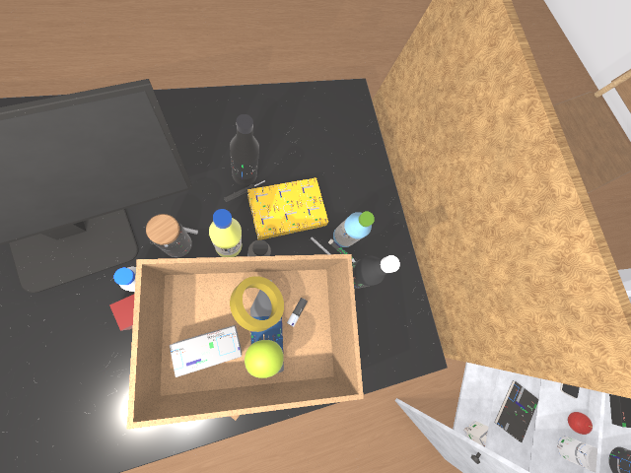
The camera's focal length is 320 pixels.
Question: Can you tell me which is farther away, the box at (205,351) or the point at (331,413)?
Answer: The point at (331,413) is further away.

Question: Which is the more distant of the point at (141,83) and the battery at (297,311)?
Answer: The battery at (297,311) is deeper.

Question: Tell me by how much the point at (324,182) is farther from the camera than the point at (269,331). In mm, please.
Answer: The point at (324,182) is farther by 177 millimetres.

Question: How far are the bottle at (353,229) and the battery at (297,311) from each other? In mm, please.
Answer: They're about 225 millimetres apart.

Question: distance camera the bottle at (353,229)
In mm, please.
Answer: I'd say 691 millimetres.

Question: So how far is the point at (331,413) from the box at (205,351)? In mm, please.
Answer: It's about 1054 millimetres.

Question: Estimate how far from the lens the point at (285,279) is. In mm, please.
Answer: 759 millimetres or so.

